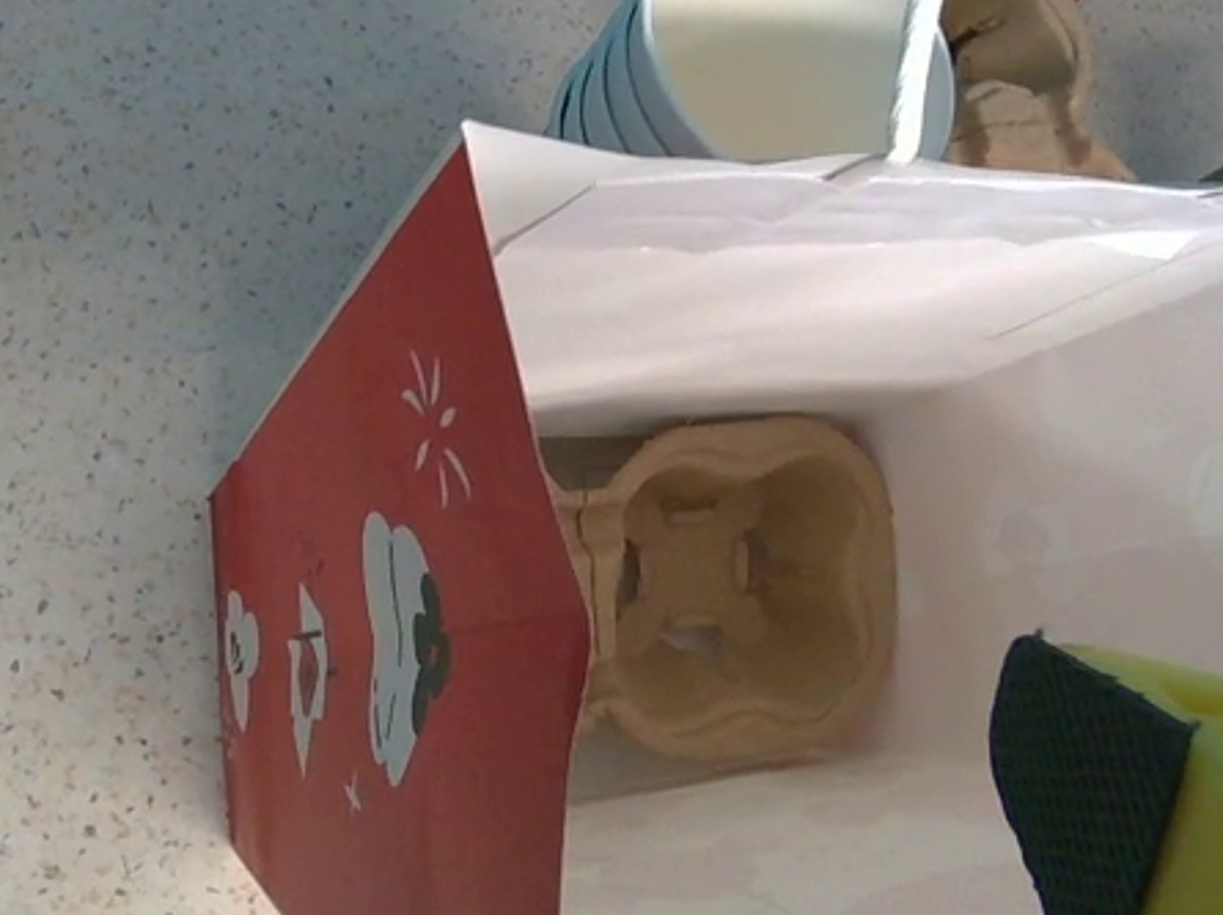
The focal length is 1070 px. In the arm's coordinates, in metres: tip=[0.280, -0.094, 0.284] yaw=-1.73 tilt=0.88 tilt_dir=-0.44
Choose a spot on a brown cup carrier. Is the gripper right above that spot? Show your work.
Brown cup carrier: pixel (732, 553)
Spot straight below the gripper: (201, 704)
Gap right in the image ≈ 0.179 m
Gap up in the image ≈ 0.052 m
Image right, in the arm's axes = (cos(yaw), sin(yaw)) = (cos(-1.73), sin(-1.73)) = (-0.159, -0.987)
Image up, in the arm's axes = (-sin(yaw), cos(yaw)) = (0.987, -0.159)
Move = gap right × image right + gap up × image up = 0.179 × (-0.159, -0.987) + 0.052 × (0.987, -0.159) = (0.023, -0.185) m
Goal = tip + move = (0.280, -0.094) + (0.023, -0.185) = (0.303, -0.279) m
Length of the move = √(0.023² + (-0.185)²) = 0.186 m
Lined up (within 0.02 m)? 0.186 ≥ 0.02, so no
